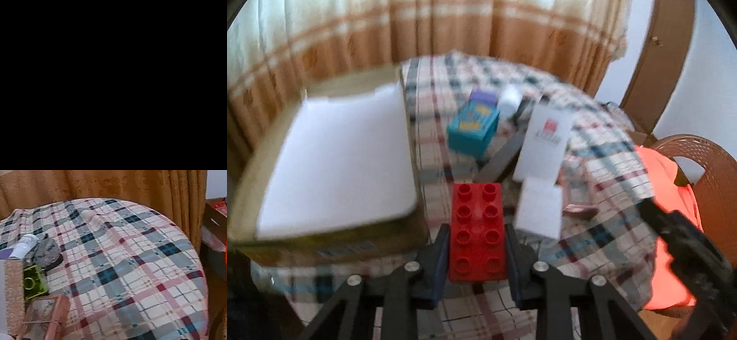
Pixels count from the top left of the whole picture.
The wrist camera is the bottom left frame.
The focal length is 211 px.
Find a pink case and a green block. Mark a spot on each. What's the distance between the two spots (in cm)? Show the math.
Pink case: pixel (47, 322), depth ≈ 18.7 cm
Green block: pixel (33, 283), depth ≈ 21.7 cm
Offset in the image plane ≈ 4.3 cm
Depth offset = 21.7 - 18.7 = 3.0 cm
Straight-line distance = √(offset in the image plane² + depth offset²) = √(4.3² + 3.0²) = 5.2 cm
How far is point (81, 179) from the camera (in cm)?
64.7
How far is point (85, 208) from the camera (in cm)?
40.3
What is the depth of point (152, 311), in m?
0.178
